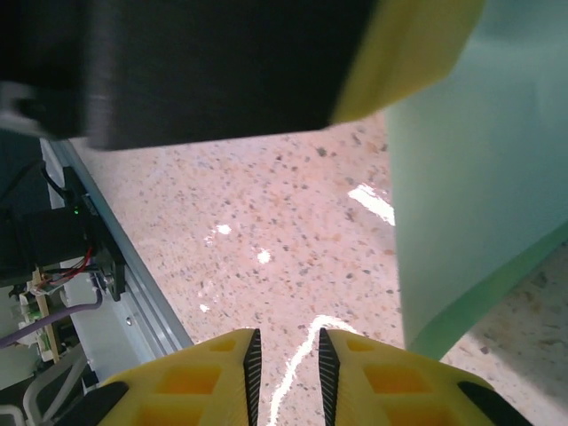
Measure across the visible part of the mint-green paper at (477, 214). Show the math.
True size ≈ 7.3 cm
Endpoints: (477, 27), (477, 320)
Size in pixels = 320 - 27 = 293 px
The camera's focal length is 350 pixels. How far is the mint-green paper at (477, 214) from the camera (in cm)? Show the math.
Depth = focal length × true size / size in pixels = 350 × 7.3 / 293 = 8.7 cm
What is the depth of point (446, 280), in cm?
9.7
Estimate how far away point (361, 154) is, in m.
0.109
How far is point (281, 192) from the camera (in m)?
0.143
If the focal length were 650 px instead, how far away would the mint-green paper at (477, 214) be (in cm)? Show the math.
Depth = focal length × true size / size in pixels = 650 × 7.3 / 293 = 16.2 cm
